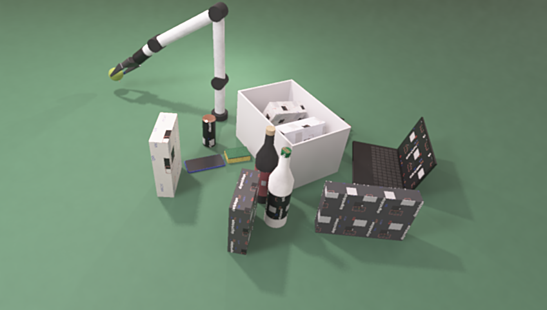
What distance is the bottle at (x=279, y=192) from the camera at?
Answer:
1.04 metres
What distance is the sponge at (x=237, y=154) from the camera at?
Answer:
1.37 metres
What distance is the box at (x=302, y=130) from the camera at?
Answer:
1.27 metres
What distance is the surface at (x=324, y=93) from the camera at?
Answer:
1.88 metres
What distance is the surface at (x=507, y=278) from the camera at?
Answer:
1.09 metres
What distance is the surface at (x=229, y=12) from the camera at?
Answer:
2.71 metres
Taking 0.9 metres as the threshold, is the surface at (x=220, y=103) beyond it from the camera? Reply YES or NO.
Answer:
YES
